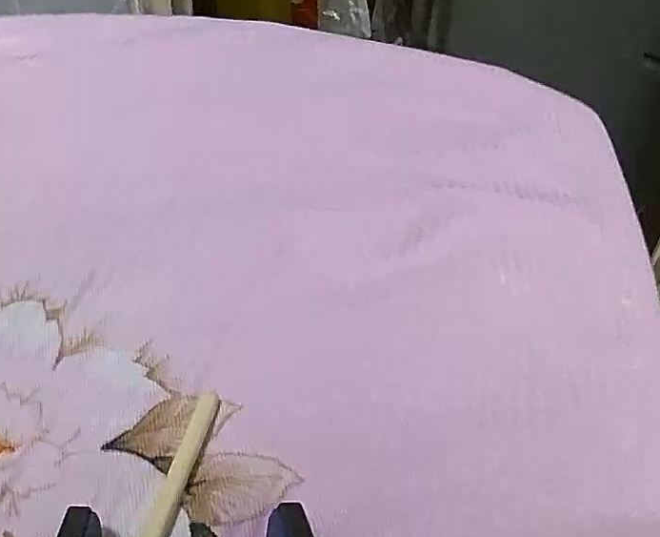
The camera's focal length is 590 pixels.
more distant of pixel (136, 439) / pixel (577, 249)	pixel (577, 249)
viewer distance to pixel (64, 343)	5.7 inches
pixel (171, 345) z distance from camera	5.9 inches
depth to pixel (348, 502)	4.9 inches
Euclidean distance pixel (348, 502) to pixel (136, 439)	2.0 inches
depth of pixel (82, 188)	7.7 inches
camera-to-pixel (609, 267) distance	8.0 inches
